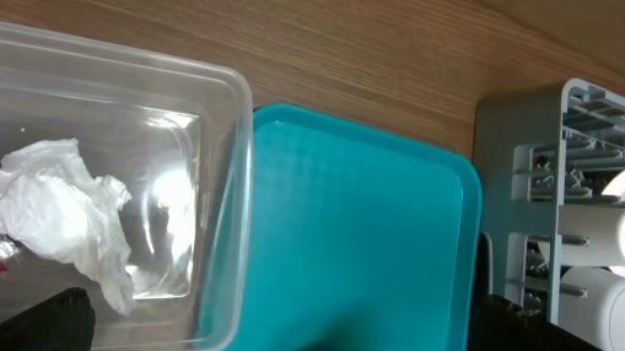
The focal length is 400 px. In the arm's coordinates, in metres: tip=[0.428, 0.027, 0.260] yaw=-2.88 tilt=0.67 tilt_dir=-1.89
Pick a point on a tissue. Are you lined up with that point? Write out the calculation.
Tissue: at (39, 198)
Spot straight below the gripper: (159, 234)
Gap right in the image ≈ -0.082 m
Gap up in the image ≈ 0.029 m
Image right, in the arm's axes = (cos(yaw), sin(yaw)) = (cos(-2.88), sin(-2.88)) = (-0.966, -0.259)
Image up, in the arm's axes = (-sin(yaw), cos(yaw)) = (0.259, -0.966)
Move = gap right × image right + gap up × image up = -0.082 × (-0.966, -0.259) + 0.029 × (0.259, -0.966) = (0.087, -0.007) m
Target = tip + move = (0.428, 0.027) + (0.087, -0.007) = (0.515, 0.020) m
Distance to move = √(0.087² + (-0.007)²) = 0.087 m
Lined up (within 0.02 m)? 0.087 ≥ 0.02, so no
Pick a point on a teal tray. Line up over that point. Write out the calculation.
Teal tray: at (366, 203)
Spot straight below the gripper: (159, 234)
Gap right in the image ≈ 0.207 m
Gap up in the image ≈ 0.028 m
Image right, in the arm's axes = (cos(yaw), sin(yaw)) = (cos(-2.88), sin(-2.88)) = (-0.966, -0.259)
Image up, in the arm's axes = (-sin(yaw), cos(yaw)) = (0.259, -0.966)
Move = gap right × image right + gap up × image up = 0.207 × (-0.966, -0.259) + 0.028 × (0.259, -0.966) = (-0.193, -0.081) m
Target = tip + move = (0.428, 0.027) + (-0.193, -0.081) = (0.235, -0.054) m
Distance to move = √((-0.193)² + (-0.081)²) = 0.209 m
Lined up before the move (within 0.02 m)? 0.209 ≥ 0.02, so no
